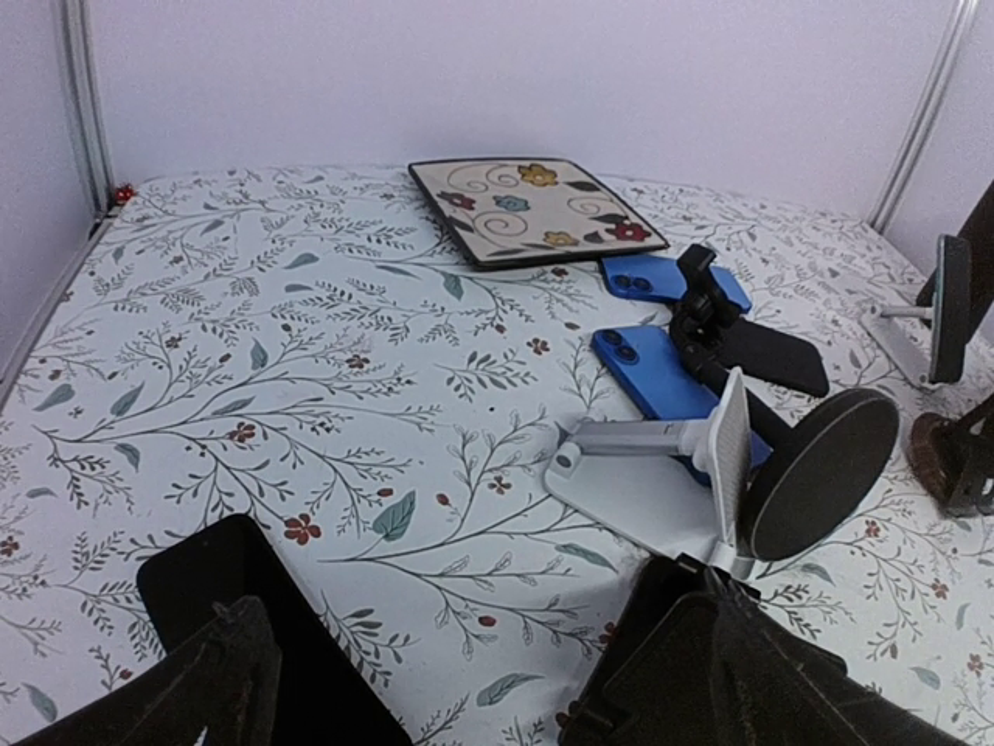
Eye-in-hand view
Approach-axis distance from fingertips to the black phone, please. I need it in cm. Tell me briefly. Roughly 9.5cm.
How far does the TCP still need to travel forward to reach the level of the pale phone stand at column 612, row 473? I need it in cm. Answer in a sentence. The pale phone stand at column 612, row 473 is 17.9cm ahead.
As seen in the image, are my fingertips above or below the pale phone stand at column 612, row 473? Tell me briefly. The fingertips appear below the pale phone stand at column 612, row 473 in the image.
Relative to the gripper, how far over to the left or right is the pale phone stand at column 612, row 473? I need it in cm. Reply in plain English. For the pale phone stand at column 612, row 473: 6.9cm to the right.
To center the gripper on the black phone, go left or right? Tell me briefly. Confirmed: left.
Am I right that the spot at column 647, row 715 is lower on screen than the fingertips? Yes.
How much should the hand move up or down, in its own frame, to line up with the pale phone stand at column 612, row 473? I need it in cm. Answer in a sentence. The gripper's vertical error to the pale phone stand at column 612, row 473, expressed in its own frame, is 9.6cm down.
